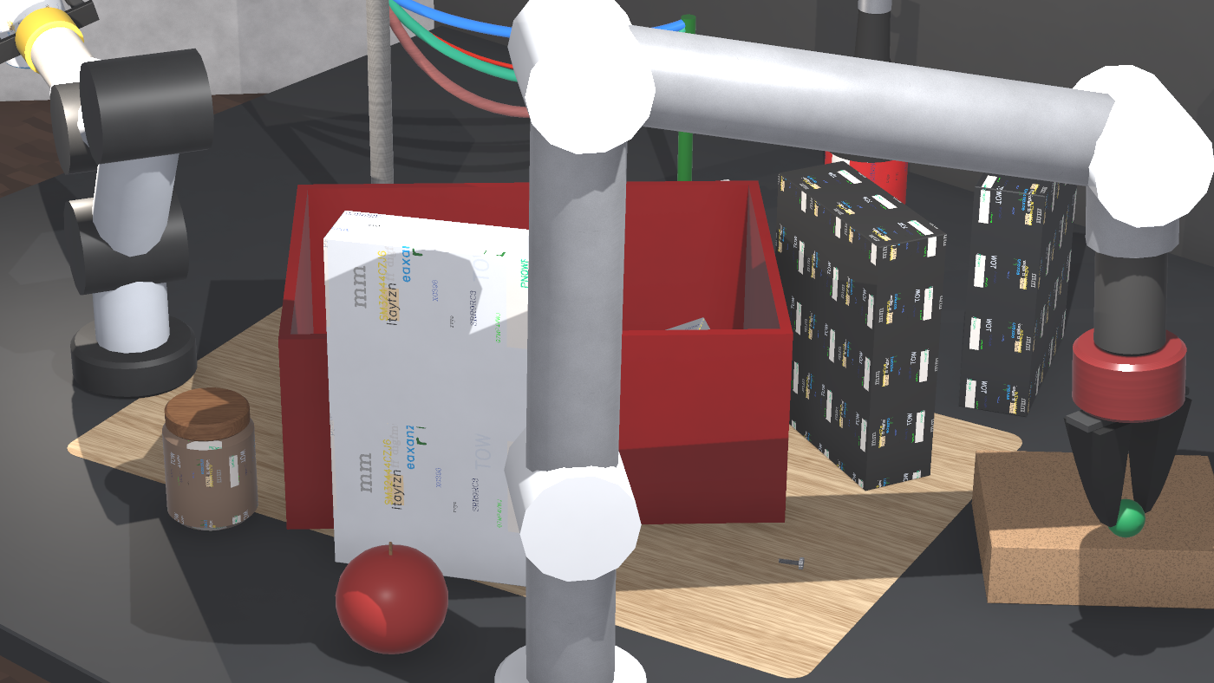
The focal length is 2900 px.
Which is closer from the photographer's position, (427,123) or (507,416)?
(507,416)

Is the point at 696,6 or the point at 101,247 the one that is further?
the point at 696,6

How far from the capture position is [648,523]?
2.332 meters

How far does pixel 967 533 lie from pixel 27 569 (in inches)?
29.30

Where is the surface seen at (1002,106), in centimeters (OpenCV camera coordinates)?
(26.1, -15.5, 191.2)

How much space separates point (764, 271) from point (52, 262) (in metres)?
0.758

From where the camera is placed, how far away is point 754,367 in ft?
7.459

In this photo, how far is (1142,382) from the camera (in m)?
1.999

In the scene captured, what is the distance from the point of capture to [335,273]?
2160 mm

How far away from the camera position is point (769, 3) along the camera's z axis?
302.4cm

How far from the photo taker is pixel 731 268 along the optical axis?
8.387ft

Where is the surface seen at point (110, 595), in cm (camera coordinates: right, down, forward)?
(-38.2, 19.5, 222.9)

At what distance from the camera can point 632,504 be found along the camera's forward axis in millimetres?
1966

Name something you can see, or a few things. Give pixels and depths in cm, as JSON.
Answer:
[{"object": "ball", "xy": [1129, 519], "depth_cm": 207.2}, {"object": "box", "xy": [427, 388], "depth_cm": 218.6}]

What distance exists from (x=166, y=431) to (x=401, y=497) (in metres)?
0.207

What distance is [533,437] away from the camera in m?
1.966

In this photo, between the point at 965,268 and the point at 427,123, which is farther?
the point at 427,123

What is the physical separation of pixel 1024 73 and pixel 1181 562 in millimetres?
771
